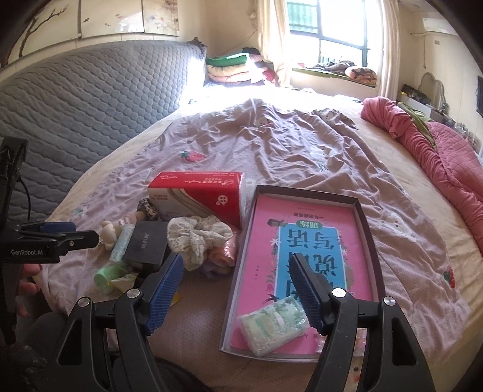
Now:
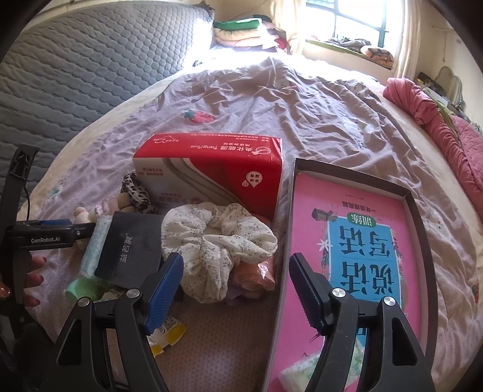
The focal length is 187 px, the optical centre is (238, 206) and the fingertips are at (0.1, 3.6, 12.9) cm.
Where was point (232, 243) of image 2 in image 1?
[206, 233]
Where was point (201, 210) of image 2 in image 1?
[191, 219]
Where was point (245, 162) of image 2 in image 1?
[217, 189]
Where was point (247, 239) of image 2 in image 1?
[214, 232]
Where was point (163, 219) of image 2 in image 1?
[168, 223]
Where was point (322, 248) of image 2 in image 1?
[273, 243]
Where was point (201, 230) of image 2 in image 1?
[190, 229]
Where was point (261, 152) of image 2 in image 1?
[227, 183]
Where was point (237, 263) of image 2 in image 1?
[211, 246]
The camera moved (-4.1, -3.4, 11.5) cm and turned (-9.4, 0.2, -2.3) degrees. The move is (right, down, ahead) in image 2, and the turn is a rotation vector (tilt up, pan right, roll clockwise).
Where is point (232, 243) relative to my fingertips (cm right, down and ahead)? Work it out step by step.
Match in image 1: (206, 233)
Lens distortion: small
With the camera's turn undone = (206, 233) rotated by (9.4, -0.2, 2.3) degrees = (205, 201)
Shift in y = 201 - 243 = -42 px
Pixels from centre = 201 - 206 = -5 px
Depth = (focal length * move down - pixels from centre * move ahead) / shift = (187 * (-3.4) - (-5) * 11.5) / (-42) = (-635.8 - (-57.5)) / (-42) = -578.3 / (-42) = 13.8 cm
Right of the camera = (x - centre x) * depth / focal length = (232 - 238) * 13.8 / 187 = -0.4 cm
Down from the camera = (y - centre y) * depth / focal length = (243 - 206) * 13.8 / 187 = 2.7 cm
Offset = (right, down, depth) - fingertips = (-0.4, 2.7, 13.8) - (0.1, 3.6, 12.9) = (-0.5, -0.9, 0.9) cm
Between the fingers? maybe
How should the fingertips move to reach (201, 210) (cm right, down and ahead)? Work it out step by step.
Match in image 1: (191, 219)
Lens distortion: small
With the camera's turn undone = (191, 219) rotated by (9.4, -0.2, 2.3) degrees = (190, 186)
Shift in y = 186 - 210 = -24 px
Pixels from centre = 186 - 206 = -20 px
Depth = (focal length * move down - pixels from centre * move ahead) / shift = (187 * (-3.4) - (-20) * 11.5) / (-24) = (-635.8 - (-230)) / (-24) = -405.8 / (-24) = 16.9 cm
Right of the camera = (x - centre x) * depth / focal length = (201 - 238) * 16.9 / 187 = -3.3 cm
Down from the camera = (y - centre y) * depth / focal length = (210 - 206) * 16.9 / 187 = 0.4 cm
Offset = (right, down, depth) - fingertips = (-3.3, 0.4, 16.9) - (0.1, 3.6, 12.9) = (-3.4, -3.2, 4.0) cm
Between the fingers? no
